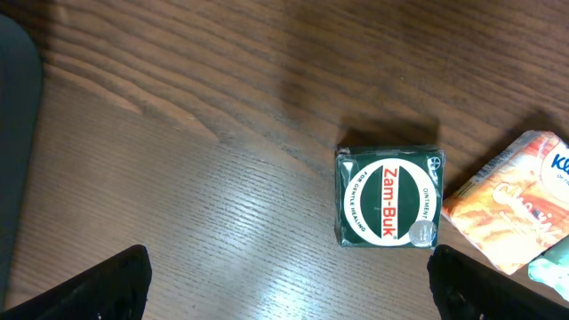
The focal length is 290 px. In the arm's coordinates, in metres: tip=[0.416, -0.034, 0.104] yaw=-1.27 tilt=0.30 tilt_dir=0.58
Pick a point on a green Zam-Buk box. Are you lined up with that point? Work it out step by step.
Green Zam-Buk box: pixel (388, 177)
Where the gripper would land: (299, 182)
Error right in the image ≈ 0.054 m
Error up in the image ≈ 0.012 m
Image right, in the arm's axes = (cos(yaw), sin(yaw)) = (cos(-1.27), sin(-1.27)) = (0.296, -0.955)
Image up, in the arm's axes = (-sin(yaw), cos(yaw)) = (0.955, 0.296)
Move = error right × image right + error up × image up = 0.054 × (0.296, -0.955) + 0.012 × (0.955, 0.296) = (0.027, -0.048) m
New position = tip + move = (0.416, -0.034) + (0.027, -0.048) = (0.443, -0.082) m
Distance to move = √(0.027² + (-0.048)²) = 0.055 m
Lined up (within 0.02 m)? 0.055 ≥ 0.02, so no
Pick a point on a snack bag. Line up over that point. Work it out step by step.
Snack bag: pixel (507, 209)
Where the gripper would land: (299, 182)
Error right in the image ≈ 0.123 m
Error up in the image ≈ -0.006 m
Image right, in the arm's axes = (cos(yaw), sin(yaw)) = (cos(-1.27), sin(-1.27)) = (0.296, -0.955)
Image up, in the arm's axes = (-sin(yaw), cos(yaw)) = (0.955, 0.296)
Move = error right × image right + error up × image up = 0.123 × (0.296, -0.955) + (-0.006) × (0.955, 0.296) = (0.031, -0.119) m
New position = tip + move = (0.416, -0.034) + (0.031, -0.119) = (0.447, -0.153) m
Distance to move = √(0.031² + (-0.119)²) = 0.123 m
Lined up to begin with (within 0.02 m)? 0.123 ≥ 0.02, so no
